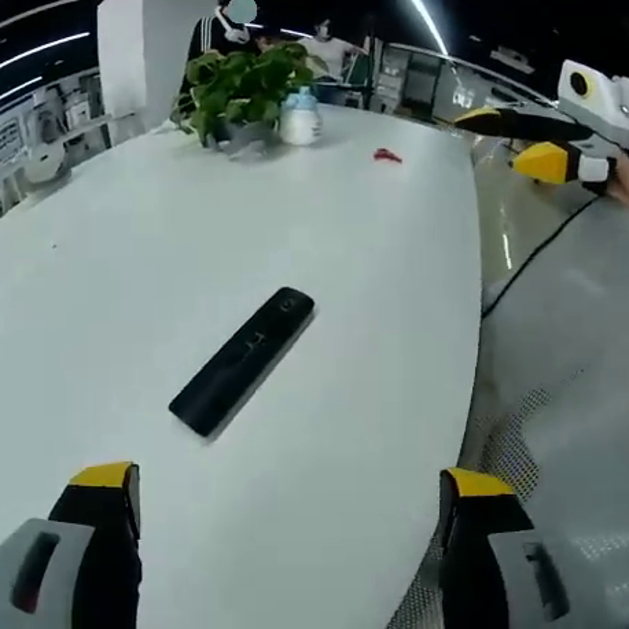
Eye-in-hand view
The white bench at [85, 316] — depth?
25.4 centimetres

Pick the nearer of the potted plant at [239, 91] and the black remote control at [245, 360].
The black remote control

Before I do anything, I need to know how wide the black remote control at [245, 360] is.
3.8 centimetres

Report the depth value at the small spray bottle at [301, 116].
53.5 centimetres

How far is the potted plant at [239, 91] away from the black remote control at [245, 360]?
60.4 centimetres

